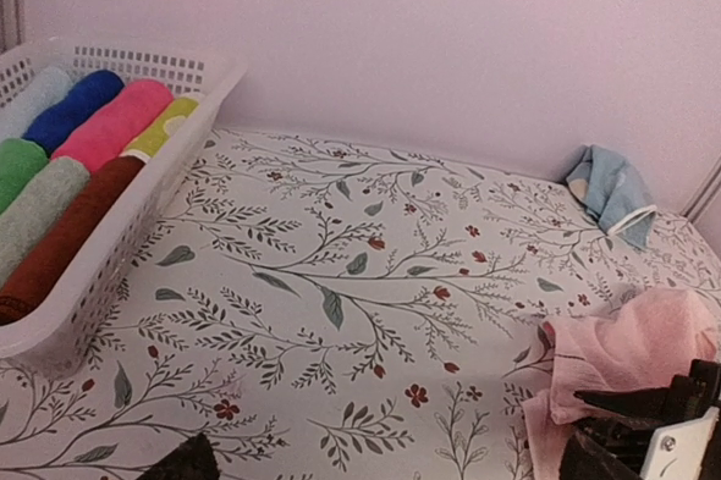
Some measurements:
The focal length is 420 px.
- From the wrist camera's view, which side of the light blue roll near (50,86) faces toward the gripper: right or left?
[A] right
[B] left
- A
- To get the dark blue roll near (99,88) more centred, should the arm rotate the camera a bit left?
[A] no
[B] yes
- B
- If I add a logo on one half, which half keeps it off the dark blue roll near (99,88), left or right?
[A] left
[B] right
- B
